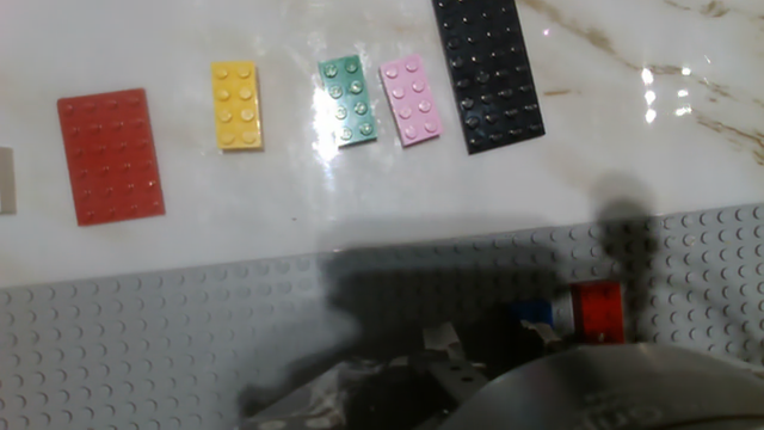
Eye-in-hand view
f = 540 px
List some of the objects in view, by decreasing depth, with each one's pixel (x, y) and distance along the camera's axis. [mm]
red lego brick: [597, 305], 217 mm
blue lego brick: [536, 309], 216 mm
black lego plate: [482, 41], 215 mm
gray lego baseplate: [170, 349], 211 mm
pink lego brick: [407, 88], 209 mm
green lego brick: [344, 81], 207 mm
red lego brick: [109, 143], 204 mm
yellow lego brick: [234, 83], 202 mm
beige block: [7, 184], 200 mm

